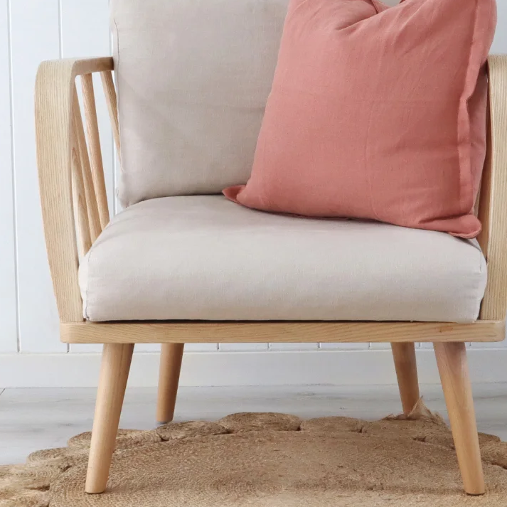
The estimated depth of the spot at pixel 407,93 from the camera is 6.6 feet.
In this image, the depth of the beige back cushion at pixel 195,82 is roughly 7.5 feet.
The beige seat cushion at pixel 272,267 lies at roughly 6.2 feet from the camera.
